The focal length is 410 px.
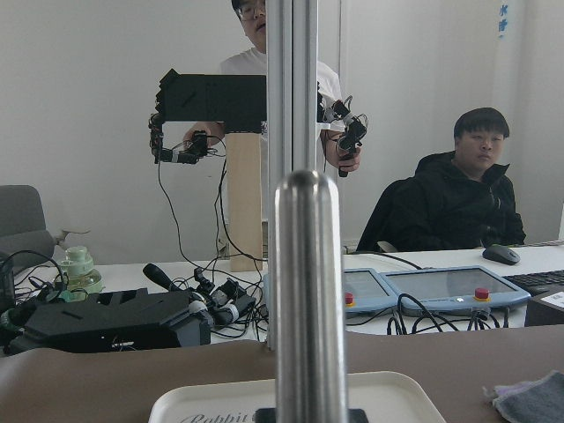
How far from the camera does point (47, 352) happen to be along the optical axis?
561 millimetres

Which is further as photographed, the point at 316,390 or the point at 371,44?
the point at 371,44

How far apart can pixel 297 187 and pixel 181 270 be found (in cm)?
112.7

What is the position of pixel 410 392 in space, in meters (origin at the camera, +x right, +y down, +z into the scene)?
(0.151, 0.212, 0.485)

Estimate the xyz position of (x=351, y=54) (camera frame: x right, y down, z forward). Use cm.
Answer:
(38.6, -89.9, 230.6)

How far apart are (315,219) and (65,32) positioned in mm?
2569

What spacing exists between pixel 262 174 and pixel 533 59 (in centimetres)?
172.5

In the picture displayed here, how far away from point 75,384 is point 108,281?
2.129 ft

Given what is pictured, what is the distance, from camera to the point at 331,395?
0.091m

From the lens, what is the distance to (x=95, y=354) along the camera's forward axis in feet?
1.882

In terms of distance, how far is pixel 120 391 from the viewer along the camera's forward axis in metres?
0.493

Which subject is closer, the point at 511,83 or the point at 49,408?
the point at 49,408

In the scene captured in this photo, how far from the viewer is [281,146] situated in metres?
0.518

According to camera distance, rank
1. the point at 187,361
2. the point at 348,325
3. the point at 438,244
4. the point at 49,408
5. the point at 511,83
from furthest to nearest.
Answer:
the point at 511,83, the point at 438,244, the point at 348,325, the point at 187,361, the point at 49,408

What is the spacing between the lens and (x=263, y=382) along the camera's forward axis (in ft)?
1.619

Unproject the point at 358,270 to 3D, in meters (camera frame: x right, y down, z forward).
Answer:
(0.202, 0.150, 1.094)

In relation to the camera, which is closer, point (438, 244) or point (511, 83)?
point (438, 244)

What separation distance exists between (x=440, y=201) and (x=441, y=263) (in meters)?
0.500

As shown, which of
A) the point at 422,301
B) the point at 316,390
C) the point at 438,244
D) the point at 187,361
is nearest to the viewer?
the point at 316,390

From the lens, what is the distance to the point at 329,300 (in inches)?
3.81

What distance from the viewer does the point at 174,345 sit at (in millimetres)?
631

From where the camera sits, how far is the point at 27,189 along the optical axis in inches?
84.46

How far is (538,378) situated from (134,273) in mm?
994
